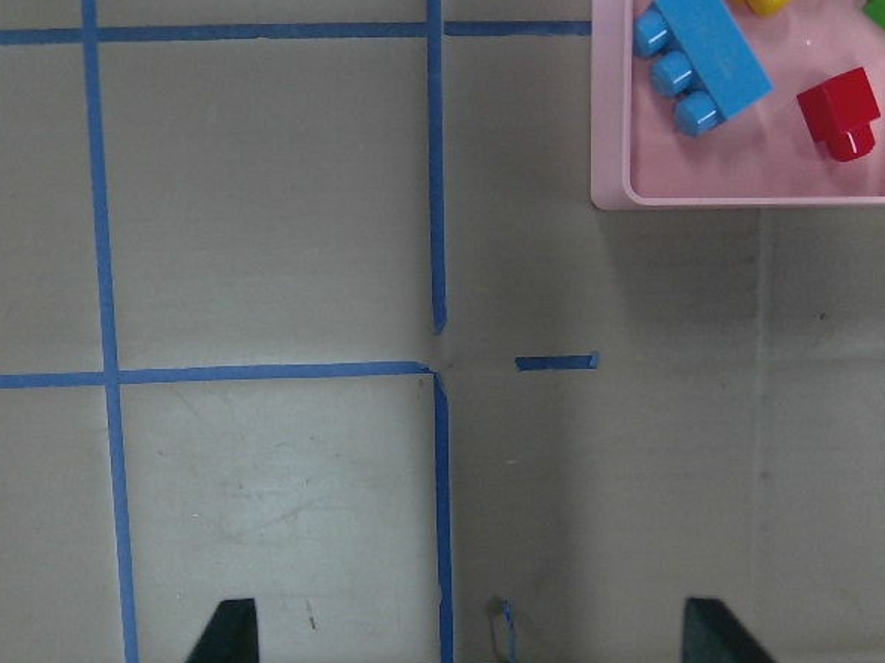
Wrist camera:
Q1. Please state the horizontal and vertical adjustment that aligns the gripper's axis with the block seen at <708, 65>. Give it in inches. Just the number. Use signs: + is right and up.
A1. (+6.9, +8.6)

Q2. how far is the block seen at <708, 65> in front of gripper along the direction its pointing
Give it in inches. Just the number.
A2. 12.9

